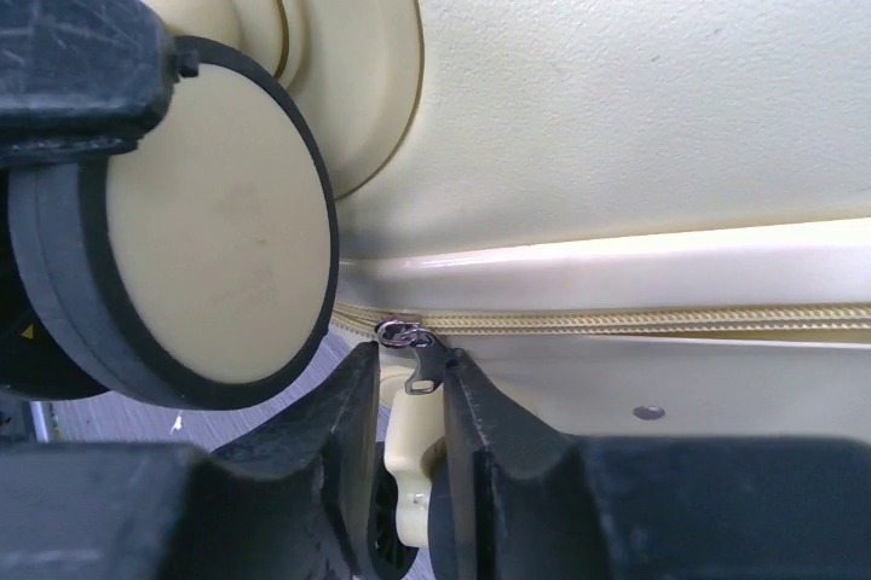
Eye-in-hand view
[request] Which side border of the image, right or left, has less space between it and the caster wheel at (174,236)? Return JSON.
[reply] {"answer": "left"}
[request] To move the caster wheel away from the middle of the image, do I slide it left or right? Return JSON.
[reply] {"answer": "left"}
